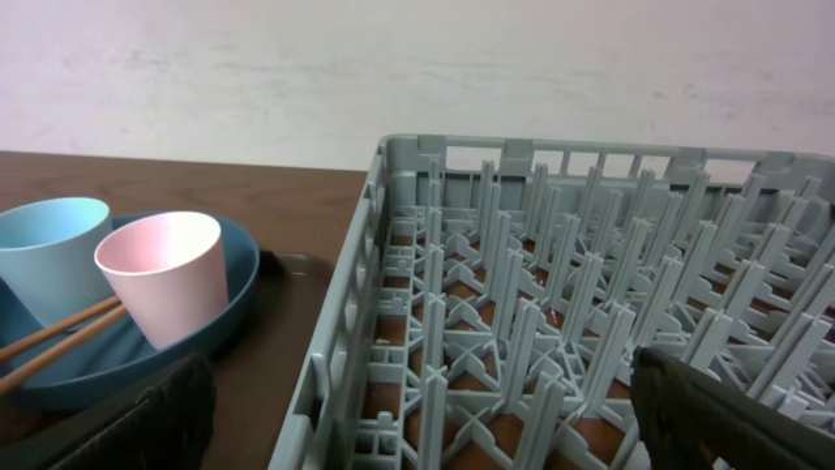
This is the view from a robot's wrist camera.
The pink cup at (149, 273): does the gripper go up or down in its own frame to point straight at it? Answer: down
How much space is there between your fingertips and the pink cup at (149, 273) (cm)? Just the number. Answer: 22.3
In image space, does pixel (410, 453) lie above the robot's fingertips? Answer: no
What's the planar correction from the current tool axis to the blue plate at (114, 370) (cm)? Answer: left by 17.1, then down by 9.9
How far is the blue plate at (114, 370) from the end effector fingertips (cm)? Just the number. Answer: 22.7
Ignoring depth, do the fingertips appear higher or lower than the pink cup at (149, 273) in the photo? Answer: lower
